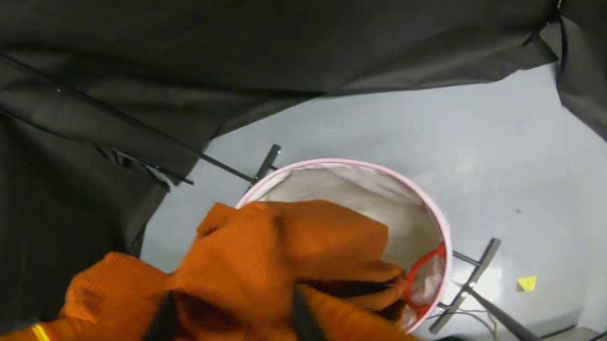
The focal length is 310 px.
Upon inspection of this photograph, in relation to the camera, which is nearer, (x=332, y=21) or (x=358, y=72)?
(x=332, y=21)

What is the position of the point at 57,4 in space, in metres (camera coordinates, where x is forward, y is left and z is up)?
(0.387, 0.496, 0.417)

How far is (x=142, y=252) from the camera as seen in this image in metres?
1.312

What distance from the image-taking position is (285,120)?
48.06 inches

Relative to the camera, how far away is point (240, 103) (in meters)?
1.022

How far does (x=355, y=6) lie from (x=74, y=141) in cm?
105.3

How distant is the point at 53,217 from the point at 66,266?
24.8 cm

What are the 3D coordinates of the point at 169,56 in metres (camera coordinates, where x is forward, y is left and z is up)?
(0.671, 0.332, 0.340)

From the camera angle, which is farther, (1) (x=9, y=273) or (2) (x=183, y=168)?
(2) (x=183, y=168)

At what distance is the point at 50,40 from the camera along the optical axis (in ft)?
1.558

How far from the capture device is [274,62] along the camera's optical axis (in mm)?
785

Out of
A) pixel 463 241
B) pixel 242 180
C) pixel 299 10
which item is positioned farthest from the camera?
pixel 242 180

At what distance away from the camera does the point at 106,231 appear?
1055mm

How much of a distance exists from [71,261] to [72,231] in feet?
0.491

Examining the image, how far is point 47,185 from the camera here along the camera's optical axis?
785 millimetres

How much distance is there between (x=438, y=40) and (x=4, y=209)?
1.529 meters

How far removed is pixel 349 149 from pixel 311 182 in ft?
1.776

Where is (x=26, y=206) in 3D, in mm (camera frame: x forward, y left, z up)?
(708, 931, -158)

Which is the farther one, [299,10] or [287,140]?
[287,140]

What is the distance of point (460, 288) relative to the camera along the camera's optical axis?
0.755 meters

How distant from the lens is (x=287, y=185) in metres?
0.572

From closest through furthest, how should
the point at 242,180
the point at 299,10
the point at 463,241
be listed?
1. the point at 299,10
2. the point at 463,241
3. the point at 242,180

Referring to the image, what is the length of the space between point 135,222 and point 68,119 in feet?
2.140
